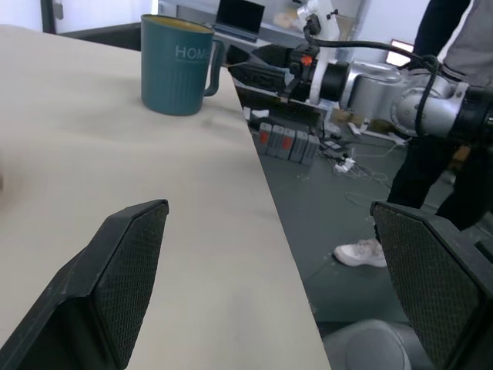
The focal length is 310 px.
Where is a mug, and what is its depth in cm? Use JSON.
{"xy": [175, 65], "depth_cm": 34.8}
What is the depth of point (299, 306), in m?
0.187
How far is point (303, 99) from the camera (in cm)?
39.6
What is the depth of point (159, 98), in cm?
37.1
